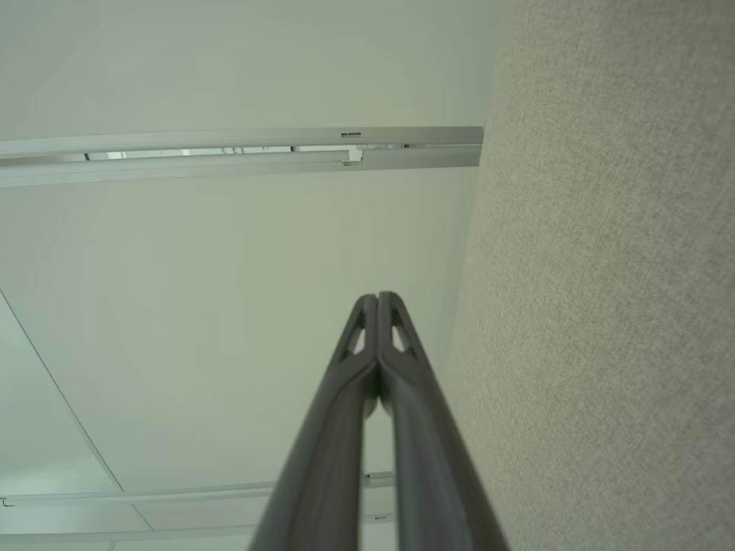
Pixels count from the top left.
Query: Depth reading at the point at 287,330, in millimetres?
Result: 799mm or so.
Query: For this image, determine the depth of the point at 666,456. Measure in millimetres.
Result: I'd say 149mm.
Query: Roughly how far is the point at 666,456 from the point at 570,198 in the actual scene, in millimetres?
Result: approx 127mm
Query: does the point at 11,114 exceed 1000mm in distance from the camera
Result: No.
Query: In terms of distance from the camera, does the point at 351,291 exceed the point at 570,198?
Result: Yes.
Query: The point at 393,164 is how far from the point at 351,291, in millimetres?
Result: About 265mm, straight-line.
